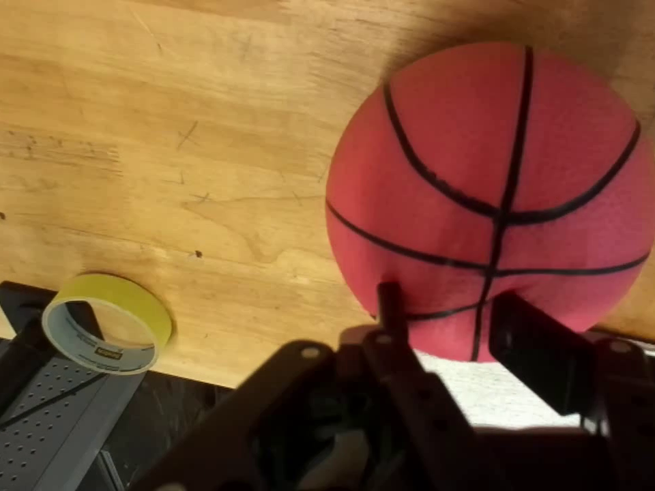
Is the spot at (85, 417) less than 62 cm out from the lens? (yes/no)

No

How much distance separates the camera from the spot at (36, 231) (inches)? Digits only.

14.0

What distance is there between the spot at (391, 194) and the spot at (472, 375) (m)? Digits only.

0.221

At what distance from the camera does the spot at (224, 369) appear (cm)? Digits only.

41.3

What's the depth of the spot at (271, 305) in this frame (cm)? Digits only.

34.7

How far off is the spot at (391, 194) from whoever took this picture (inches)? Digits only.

6.1

